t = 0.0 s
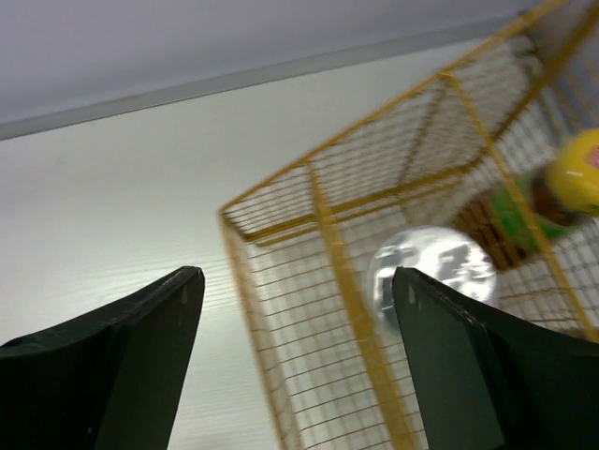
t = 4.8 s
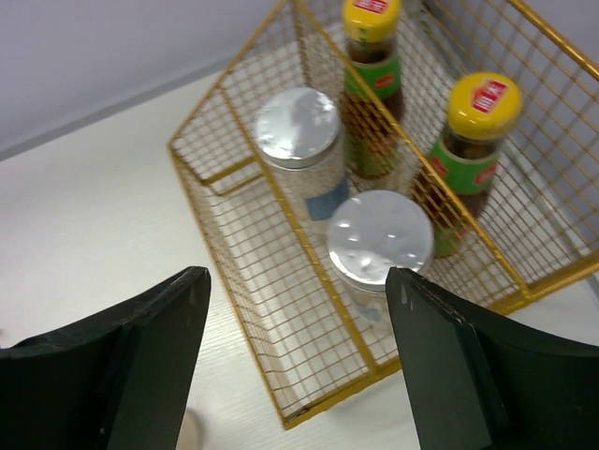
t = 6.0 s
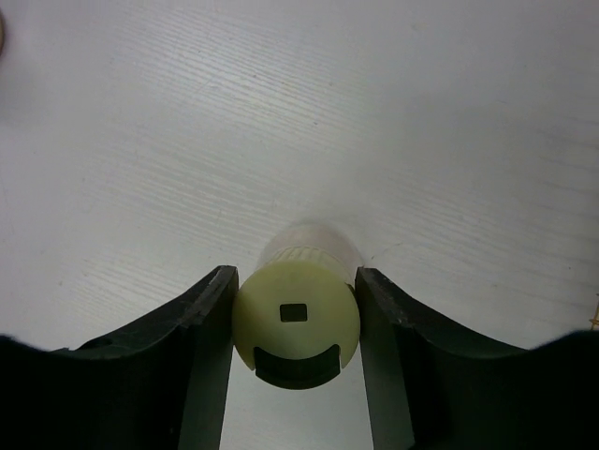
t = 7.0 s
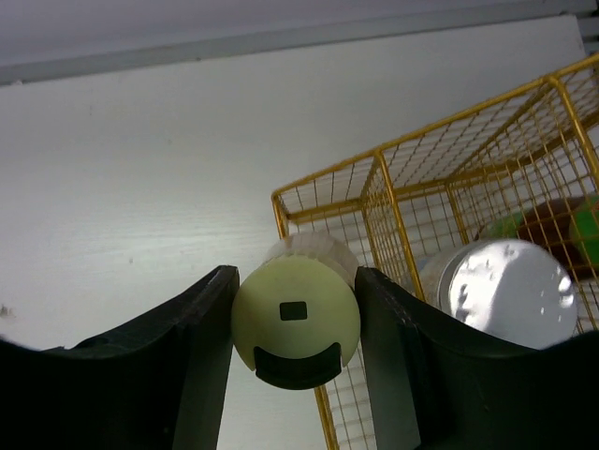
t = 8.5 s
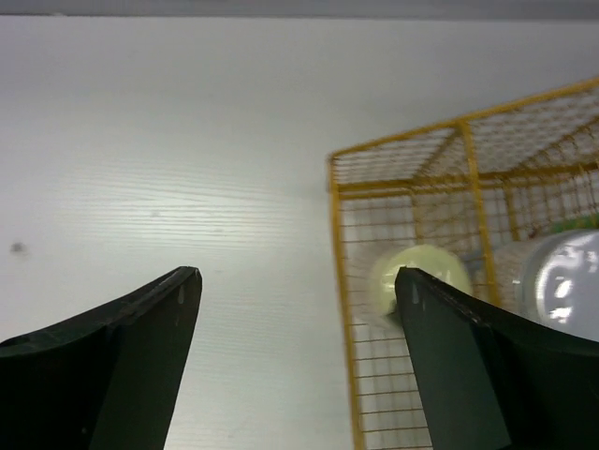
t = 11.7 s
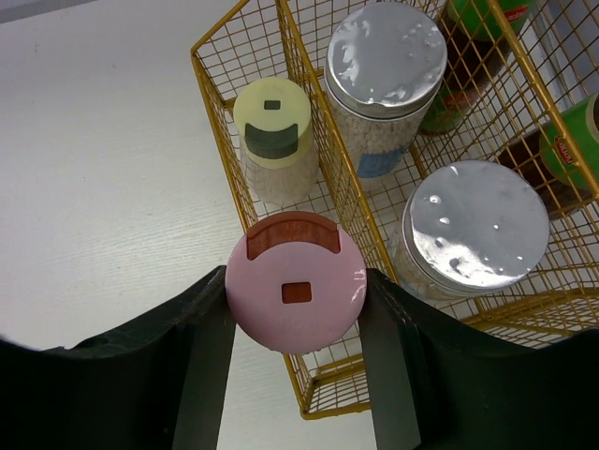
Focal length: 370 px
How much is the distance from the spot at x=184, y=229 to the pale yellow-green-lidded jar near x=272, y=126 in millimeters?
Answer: Straight line: 184 millimeters.
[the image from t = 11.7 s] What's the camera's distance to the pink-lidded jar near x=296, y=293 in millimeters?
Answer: The depth is 119 millimeters.
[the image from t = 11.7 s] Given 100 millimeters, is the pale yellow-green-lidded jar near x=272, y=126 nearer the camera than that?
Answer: Nope
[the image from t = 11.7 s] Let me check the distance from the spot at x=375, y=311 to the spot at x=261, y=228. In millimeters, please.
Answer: 45 millimeters or so.
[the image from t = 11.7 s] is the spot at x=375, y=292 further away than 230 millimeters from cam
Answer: Nope
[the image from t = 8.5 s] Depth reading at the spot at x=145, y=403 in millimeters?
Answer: 99 millimeters from the camera.
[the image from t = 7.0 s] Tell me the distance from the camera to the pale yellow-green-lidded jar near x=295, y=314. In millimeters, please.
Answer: The depth is 131 millimeters.
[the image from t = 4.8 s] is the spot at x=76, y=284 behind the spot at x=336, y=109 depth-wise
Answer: Yep
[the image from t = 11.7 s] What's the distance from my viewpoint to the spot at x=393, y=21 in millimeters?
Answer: Maybe 176 millimeters.
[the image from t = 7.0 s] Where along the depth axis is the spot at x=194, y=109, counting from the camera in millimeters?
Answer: Roughly 397 millimeters from the viewpoint.
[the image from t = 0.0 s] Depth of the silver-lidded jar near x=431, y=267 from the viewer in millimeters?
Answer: I'd say 169 millimeters.
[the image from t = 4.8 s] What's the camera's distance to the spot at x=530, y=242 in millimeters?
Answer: Roughly 359 millimeters from the viewpoint.
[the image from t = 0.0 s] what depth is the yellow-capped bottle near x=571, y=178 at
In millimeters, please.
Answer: That's 136 millimeters.
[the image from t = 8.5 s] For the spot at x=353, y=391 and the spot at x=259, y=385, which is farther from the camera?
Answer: The spot at x=259, y=385 sits farther back.
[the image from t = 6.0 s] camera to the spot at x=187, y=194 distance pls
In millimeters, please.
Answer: Looks like 239 millimeters.
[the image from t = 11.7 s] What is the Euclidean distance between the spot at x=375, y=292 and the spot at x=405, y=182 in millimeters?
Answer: Roughly 251 millimeters.
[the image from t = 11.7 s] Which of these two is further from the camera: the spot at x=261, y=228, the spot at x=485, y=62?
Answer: The spot at x=485, y=62, by depth.
